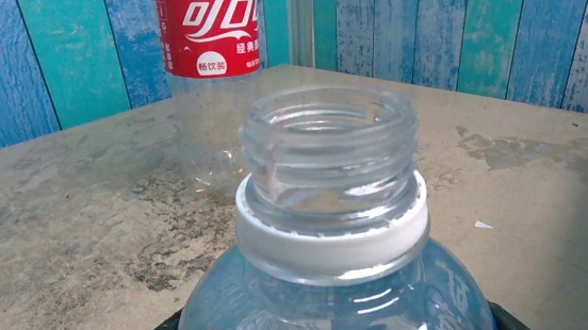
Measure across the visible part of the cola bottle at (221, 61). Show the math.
Real size ≈ 6.6 cm
Edges: (166, 64), (260, 60)
Apparent size = √((260 - 166)² + (64 - 60)²) = 94 px
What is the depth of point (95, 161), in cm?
41.1
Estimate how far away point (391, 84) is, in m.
0.675
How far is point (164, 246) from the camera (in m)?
0.291
